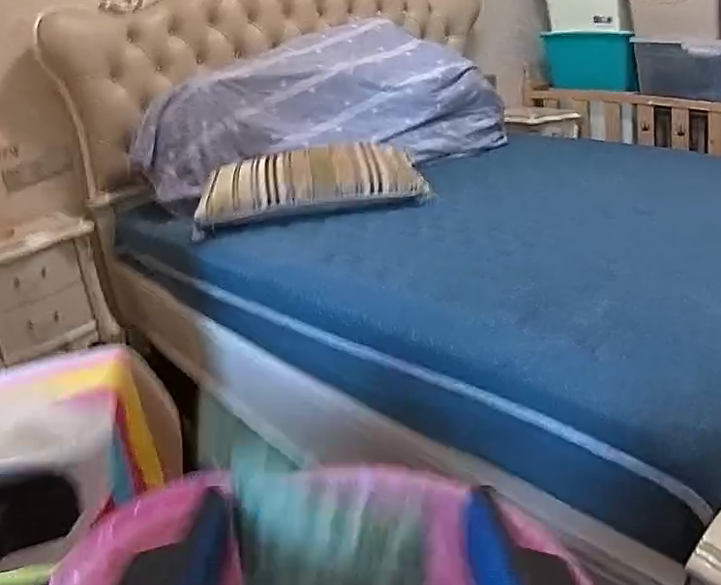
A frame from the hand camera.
(1) nearer the camera? the point at (340, 376) or the point at (284, 24)
Tell me briefly.
Solution: The point at (340, 376) is nearer.
(2) From this vantage point, how far off is the point at (138, 86)? Tell me briefly.
Solution: 1.92 m or so.
(3) How far is the point at (350, 360) from me, looking through this camera? Tell me briefly.
Solution: Roughly 0.94 m.
(4) Is the point at (471, 97) less than 1 m away from where the picture was taken?
Solution: no
(5) So how far away from us is the point at (579, 32) in this picture? Tell me briefly.
Solution: About 2.95 m.
(6) Depth estimate for the point at (318, 88), please. Tell me briefly.
Solution: Roughly 1.82 m from the viewpoint.
(7) From the point at (138, 86), how far is the point at (318, 88)? Tell me briefly.
Solution: roughly 0.66 m
